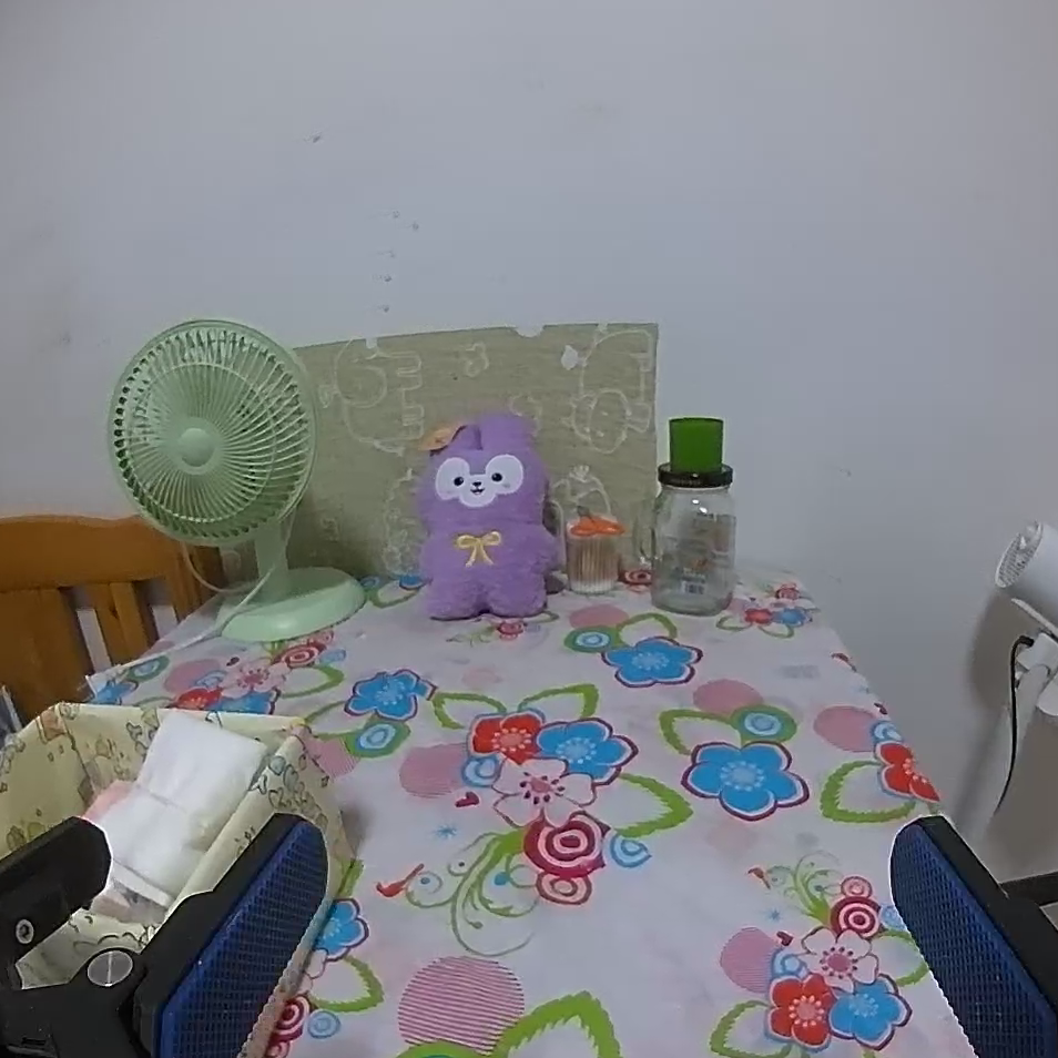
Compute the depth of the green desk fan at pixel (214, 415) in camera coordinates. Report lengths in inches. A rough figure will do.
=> 20 in
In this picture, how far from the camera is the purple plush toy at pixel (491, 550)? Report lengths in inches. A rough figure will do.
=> 26 in
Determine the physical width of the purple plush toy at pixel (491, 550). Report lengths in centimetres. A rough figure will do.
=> 13 cm
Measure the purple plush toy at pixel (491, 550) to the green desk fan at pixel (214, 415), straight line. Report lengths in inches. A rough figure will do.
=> 12 in
